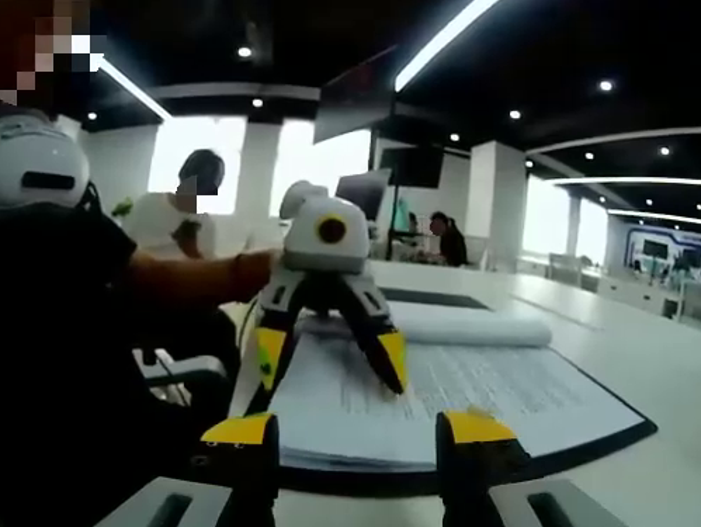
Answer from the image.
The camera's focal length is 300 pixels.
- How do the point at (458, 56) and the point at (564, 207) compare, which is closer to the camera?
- The point at (458, 56)
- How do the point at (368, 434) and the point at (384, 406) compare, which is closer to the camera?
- The point at (368, 434)
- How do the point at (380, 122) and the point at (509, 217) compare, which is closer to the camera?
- The point at (380, 122)
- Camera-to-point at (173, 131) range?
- 406 centimetres
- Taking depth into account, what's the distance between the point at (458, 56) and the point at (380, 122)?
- 250 centimetres
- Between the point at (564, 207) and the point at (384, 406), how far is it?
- 617 centimetres
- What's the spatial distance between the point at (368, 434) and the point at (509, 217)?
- 486 centimetres
